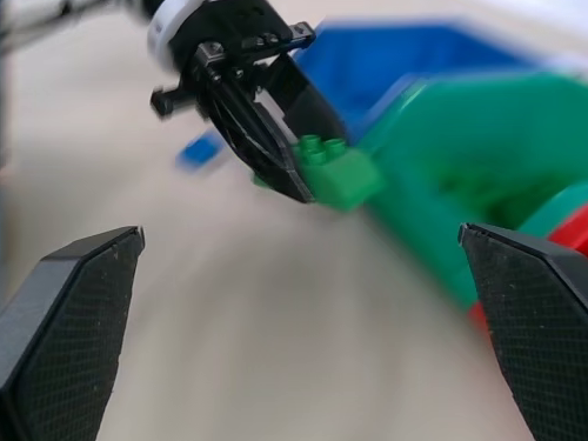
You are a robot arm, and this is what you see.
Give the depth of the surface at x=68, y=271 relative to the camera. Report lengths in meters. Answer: 0.071 m
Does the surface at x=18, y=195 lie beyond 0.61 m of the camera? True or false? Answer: False
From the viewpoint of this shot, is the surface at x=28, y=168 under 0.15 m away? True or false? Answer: False
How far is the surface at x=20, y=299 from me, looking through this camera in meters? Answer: 0.065 m
